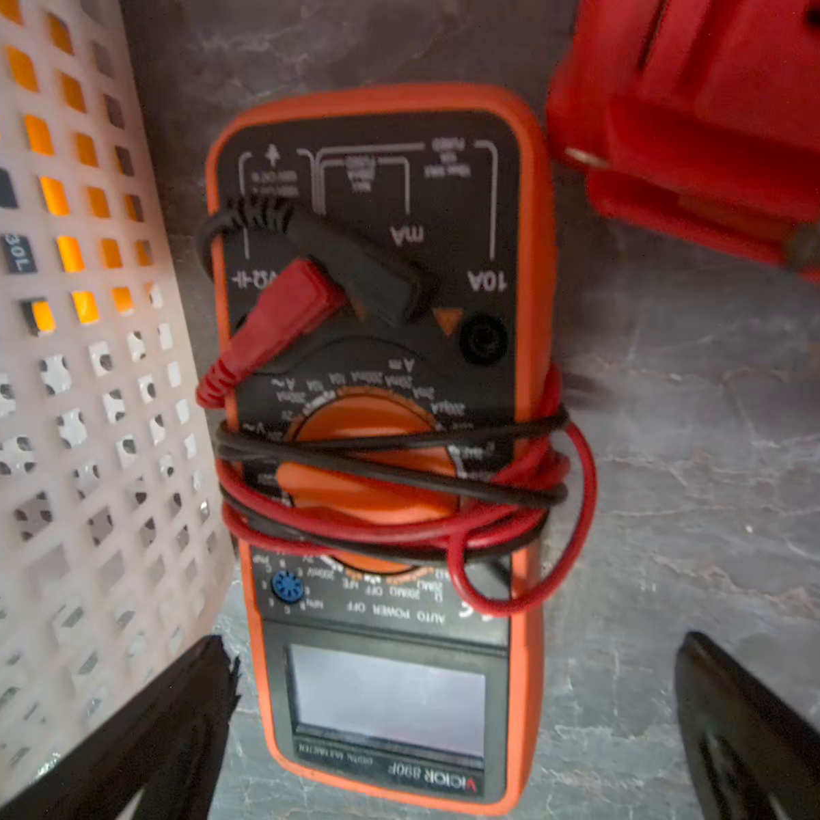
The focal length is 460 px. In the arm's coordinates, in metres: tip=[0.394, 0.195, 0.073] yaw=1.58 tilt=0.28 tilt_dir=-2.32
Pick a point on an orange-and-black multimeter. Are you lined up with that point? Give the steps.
Orange-and-black multimeter: at (400, 685)
Spot straight below the gripper: (463, 608)
Gap right in the picture ~ -0.016 m
Gap up in the picture ~ -0.027 m
Picture right, in the arm's axes = (cos(yaw), sin(yaw)) = (cos(1.58), sin(1.58)) = (-0.009, 1.000)
Picture up, in the arm's axes = (-sin(yaw), cos(yaw)) = (-1.000, -0.009)
Move = gap right * picture right + gap up * picture up = -0.016 * (-0.009, 1.000) + (-0.027) * (-1.000, -0.009) = (0.027, -0.016) m
Target = tip + move = (0.394, 0.195) + (0.027, -0.016) = (0.421, 0.179) m
Distance to move = sqrt(0.027**2 + (-0.016)**2) = 0.031 m
Lined up (within 0.02 m)? 0.031 >= 0.02, so no
